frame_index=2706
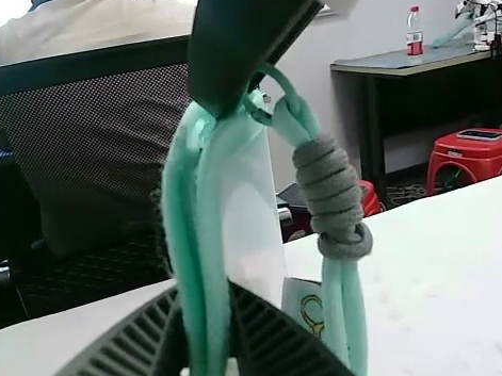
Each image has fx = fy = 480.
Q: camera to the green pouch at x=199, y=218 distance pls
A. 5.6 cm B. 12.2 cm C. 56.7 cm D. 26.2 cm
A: B
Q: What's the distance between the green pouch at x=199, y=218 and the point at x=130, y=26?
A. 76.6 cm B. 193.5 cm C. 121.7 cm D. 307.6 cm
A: A
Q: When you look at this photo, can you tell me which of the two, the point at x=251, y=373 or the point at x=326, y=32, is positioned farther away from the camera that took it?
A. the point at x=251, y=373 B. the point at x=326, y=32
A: B
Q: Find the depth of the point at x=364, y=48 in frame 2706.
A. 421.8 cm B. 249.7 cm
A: B
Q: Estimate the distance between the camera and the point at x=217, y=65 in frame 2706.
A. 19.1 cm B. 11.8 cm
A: B
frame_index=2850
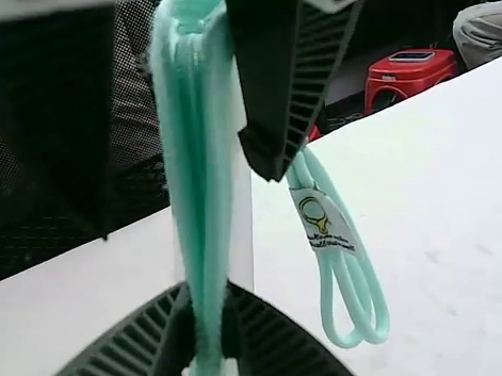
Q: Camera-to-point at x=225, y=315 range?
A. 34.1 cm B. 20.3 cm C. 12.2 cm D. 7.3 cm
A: C
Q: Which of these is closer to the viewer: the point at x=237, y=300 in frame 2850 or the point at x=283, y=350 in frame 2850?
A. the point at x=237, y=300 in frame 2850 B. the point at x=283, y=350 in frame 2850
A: B
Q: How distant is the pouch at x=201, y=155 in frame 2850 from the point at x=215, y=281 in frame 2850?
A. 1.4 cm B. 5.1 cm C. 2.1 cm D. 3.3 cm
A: D
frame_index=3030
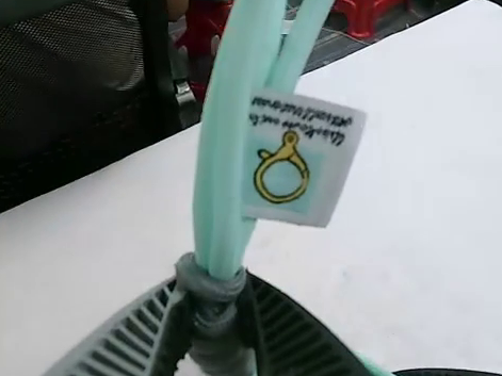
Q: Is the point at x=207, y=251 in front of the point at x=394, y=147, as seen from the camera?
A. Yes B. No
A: A
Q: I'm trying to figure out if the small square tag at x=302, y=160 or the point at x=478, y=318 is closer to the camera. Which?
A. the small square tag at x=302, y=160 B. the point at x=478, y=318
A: A
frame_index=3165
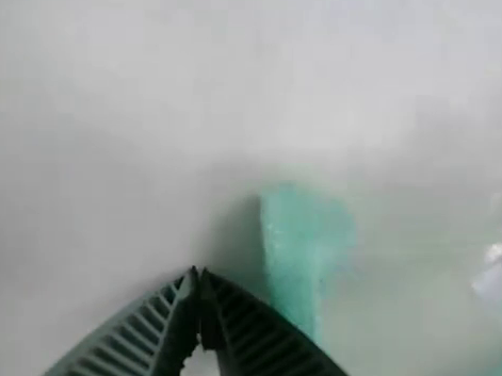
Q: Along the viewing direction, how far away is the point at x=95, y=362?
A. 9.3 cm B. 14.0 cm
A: A
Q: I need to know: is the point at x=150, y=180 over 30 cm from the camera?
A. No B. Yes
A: A
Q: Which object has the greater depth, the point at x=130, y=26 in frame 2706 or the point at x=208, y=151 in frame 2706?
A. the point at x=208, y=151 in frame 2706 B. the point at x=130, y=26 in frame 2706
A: B
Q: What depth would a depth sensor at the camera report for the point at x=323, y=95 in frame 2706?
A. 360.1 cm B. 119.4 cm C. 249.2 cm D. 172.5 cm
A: C
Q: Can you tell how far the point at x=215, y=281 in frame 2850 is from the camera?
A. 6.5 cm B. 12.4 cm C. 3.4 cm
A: B
